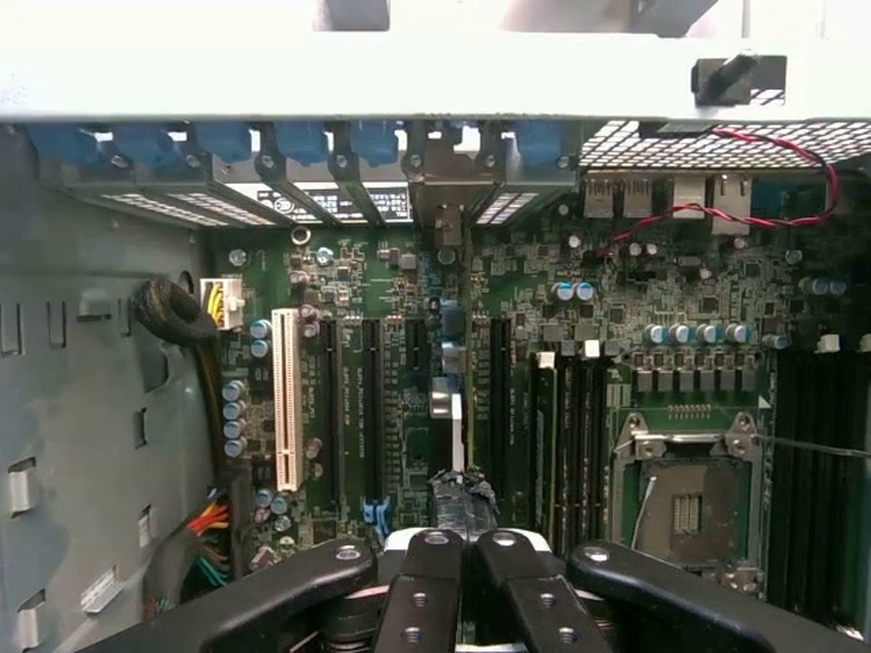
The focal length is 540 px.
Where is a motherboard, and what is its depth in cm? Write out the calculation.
Position in the image: (591, 373)
Edge pixels: (223, 361), (807, 399)
Size in pixels = √((807 - 223)² + (399 - 361)²) = 585 px
Actual size ≈ 29.0 cm
Depth = focal length × actual size / size in pixels = 540 × 29.0 / 585 = 26.8 cm
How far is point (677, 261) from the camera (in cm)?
26.0
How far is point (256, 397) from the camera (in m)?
0.26
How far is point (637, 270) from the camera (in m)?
0.26
